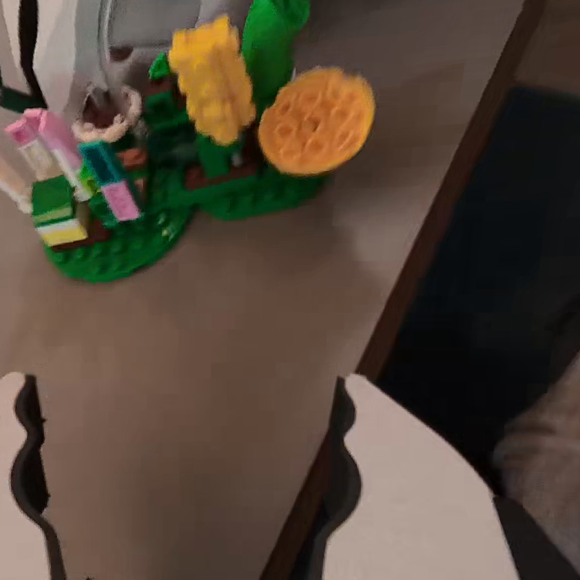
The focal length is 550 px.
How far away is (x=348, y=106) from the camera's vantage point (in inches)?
7.10

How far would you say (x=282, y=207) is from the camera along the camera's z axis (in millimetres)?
204

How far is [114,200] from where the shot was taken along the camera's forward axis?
19.1 cm

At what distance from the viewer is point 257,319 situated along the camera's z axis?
0.180 meters

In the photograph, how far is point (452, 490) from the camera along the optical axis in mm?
92

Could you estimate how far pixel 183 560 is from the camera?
0.137m

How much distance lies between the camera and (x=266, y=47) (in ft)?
0.596

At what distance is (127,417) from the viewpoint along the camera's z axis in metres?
0.166
